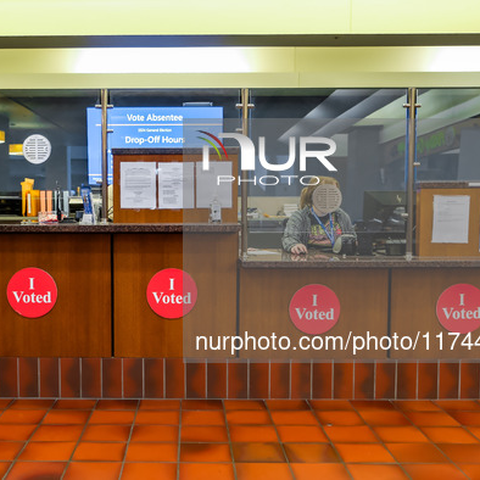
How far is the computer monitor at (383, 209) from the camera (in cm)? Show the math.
Endpoints: (363, 205), (405, 205)
Real size ~ 27.6 cm
Size in pixels = 405 - 363 = 42 px
Focal length ~ 530 px
Depth = focal length * real size / size in pixels = 530 * 27.6 / 42 = 348.3 cm
